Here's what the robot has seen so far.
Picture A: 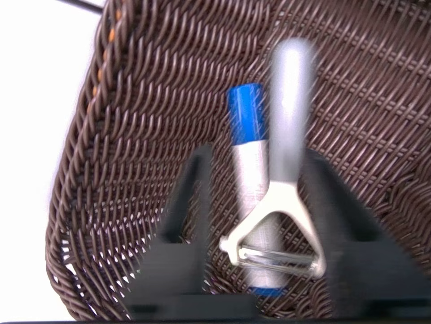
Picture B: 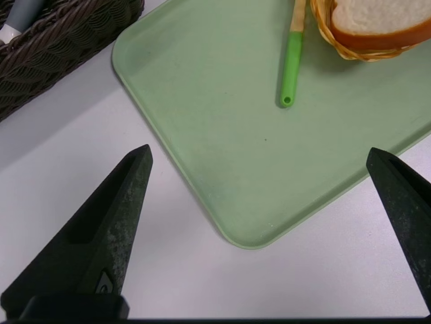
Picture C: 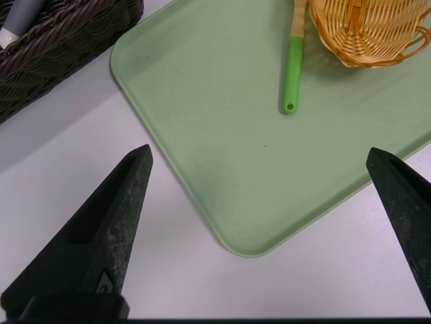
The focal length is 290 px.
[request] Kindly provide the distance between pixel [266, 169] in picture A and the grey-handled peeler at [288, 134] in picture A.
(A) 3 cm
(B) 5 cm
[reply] A
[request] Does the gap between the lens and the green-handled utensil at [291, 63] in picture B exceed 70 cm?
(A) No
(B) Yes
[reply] A
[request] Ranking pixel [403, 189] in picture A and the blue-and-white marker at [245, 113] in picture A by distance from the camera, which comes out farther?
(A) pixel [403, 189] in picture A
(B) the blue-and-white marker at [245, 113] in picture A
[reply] B
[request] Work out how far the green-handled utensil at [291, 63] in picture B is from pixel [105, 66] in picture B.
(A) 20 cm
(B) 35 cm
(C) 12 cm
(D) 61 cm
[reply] A
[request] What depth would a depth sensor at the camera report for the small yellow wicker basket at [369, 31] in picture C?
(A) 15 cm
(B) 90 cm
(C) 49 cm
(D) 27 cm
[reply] D
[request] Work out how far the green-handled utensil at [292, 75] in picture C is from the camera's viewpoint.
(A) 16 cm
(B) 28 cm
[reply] B
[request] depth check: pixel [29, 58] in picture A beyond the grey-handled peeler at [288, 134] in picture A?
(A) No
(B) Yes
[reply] A
